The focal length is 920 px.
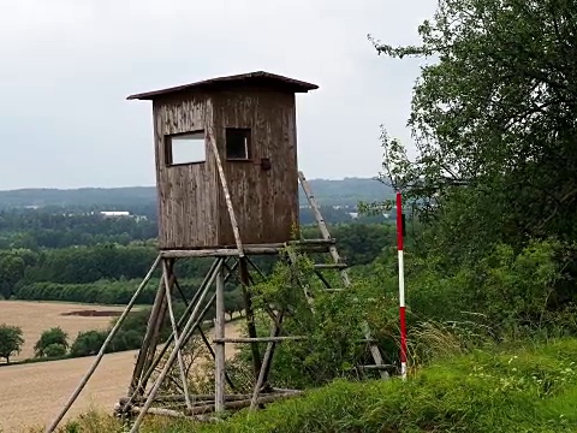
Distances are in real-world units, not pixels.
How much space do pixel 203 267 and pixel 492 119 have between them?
37343 mm

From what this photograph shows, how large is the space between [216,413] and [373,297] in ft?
11.3

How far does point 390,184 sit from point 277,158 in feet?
14.9

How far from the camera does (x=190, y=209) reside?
15.8 metres

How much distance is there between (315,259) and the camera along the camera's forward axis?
19456 mm

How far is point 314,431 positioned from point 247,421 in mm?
1388

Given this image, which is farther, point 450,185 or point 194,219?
point 450,185

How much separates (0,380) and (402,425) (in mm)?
54806

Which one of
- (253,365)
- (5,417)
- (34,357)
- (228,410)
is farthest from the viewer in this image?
(34,357)

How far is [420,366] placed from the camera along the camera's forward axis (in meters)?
11.5

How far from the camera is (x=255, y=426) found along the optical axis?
10.1m

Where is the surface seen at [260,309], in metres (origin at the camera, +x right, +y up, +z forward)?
(-0.49, -1.60, 15.82)

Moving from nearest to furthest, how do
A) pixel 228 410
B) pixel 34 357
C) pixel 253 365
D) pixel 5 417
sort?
pixel 228 410 < pixel 253 365 < pixel 5 417 < pixel 34 357

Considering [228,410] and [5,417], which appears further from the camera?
[5,417]

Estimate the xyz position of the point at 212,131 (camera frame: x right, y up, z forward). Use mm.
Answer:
(-1274, 1414, 15310)

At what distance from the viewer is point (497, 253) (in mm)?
14723

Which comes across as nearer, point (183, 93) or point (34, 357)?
point (183, 93)

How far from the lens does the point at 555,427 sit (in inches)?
332

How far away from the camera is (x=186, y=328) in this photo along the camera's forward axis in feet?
50.6

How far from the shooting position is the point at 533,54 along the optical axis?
14.5 meters

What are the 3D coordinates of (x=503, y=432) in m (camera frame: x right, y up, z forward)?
(1.98, -1.99, 8.53)

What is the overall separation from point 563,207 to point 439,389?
776 cm

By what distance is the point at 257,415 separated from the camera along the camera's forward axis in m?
10.8
